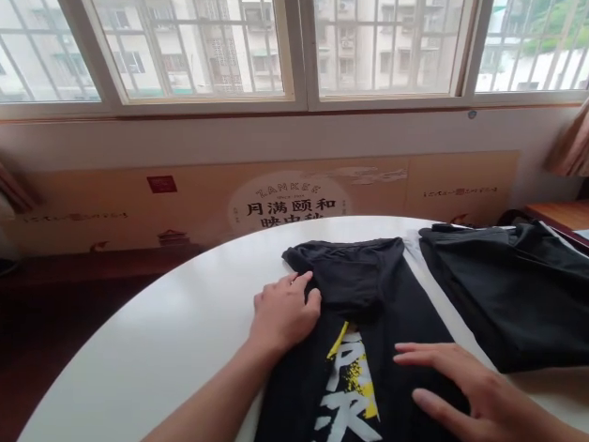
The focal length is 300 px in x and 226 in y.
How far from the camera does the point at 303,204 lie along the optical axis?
1.470m

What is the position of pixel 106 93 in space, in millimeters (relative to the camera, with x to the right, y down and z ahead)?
(-682, -627, 1134)

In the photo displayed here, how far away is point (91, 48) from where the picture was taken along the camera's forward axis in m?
1.031

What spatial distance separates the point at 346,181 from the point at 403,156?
0.330 metres

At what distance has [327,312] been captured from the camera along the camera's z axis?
0.444 metres

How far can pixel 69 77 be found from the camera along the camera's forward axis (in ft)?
5.033

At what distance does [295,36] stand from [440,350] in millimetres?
1320

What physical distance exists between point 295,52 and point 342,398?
1321 millimetres

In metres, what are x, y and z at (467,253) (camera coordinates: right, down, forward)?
(0.285, 0.071, 0.470)

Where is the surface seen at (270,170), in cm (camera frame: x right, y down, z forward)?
(-10.3, -30.7, 134.9)

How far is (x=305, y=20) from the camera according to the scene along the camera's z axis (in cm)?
99.4

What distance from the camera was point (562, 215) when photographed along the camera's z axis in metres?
1.170

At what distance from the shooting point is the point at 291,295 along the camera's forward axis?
0.437 metres

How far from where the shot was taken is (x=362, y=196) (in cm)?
145.2

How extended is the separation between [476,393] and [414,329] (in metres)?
0.150

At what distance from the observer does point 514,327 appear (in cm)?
35.0
